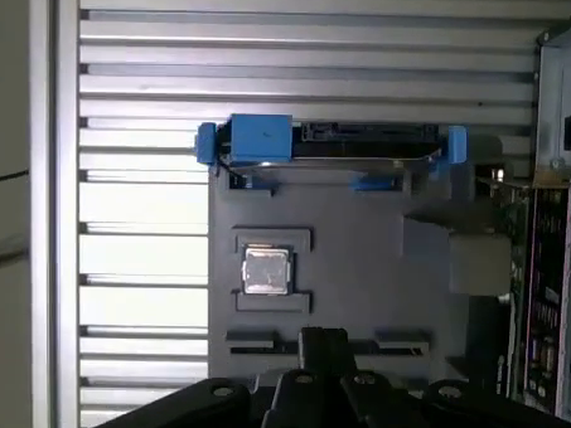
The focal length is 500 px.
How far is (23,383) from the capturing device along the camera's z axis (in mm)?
1195

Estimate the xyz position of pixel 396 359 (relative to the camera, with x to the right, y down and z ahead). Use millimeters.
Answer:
(82, 108, 369)

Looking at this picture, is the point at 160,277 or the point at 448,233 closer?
the point at 448,233

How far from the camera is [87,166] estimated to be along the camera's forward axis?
1.218 feet

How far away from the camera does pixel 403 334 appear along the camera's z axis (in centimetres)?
36.6

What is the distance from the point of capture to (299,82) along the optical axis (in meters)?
0.37

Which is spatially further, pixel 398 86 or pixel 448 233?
pixel 398 86

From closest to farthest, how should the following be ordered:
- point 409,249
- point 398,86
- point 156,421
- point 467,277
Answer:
point 156,421, point 467,277, point 409,249, point 398,86

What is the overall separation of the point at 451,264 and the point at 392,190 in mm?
131

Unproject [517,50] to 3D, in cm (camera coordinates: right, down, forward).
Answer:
(17.3, -12.2, 36.6)

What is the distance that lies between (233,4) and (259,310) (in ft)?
0.74

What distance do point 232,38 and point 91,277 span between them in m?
0.21

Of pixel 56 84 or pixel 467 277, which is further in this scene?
pixel 56 84

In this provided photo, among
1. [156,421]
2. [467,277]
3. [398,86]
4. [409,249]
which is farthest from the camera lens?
[398,86]

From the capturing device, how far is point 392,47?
0.37 meters

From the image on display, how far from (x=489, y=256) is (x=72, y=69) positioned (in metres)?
0.31

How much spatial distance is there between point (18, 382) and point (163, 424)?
1.31 m

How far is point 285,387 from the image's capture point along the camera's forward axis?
11.2 centimetres

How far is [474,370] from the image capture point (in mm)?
331

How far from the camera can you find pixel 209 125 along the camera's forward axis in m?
0.21

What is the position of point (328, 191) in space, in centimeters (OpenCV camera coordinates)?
(3.1, -1.6, 36.3)

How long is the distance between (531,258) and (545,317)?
1.74 inches

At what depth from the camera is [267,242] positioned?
1.172 feet
